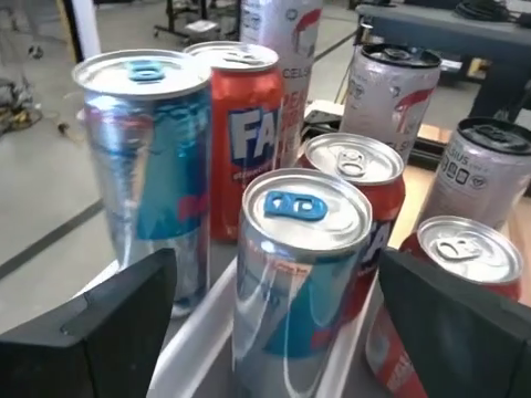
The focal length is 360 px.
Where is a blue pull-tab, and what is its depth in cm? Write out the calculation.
Position in the image: (301, 206)
Endpoints: (264, 202), (327, 210)
Apparent span = √((327 - 264)² + (210 - 202)²) = 64 px
Physical span ≈ 2.5 cm
Depth = focal length · physical span / apparent span = 360 · 2.5 / 64 = 14.1 cm
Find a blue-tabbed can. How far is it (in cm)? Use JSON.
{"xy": [146, 86], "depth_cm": 13.0}
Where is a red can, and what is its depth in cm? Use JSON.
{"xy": [454, 242], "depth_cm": 19.9}
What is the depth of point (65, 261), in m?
1.480
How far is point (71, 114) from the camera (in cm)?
255.6
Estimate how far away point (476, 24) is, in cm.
77.8
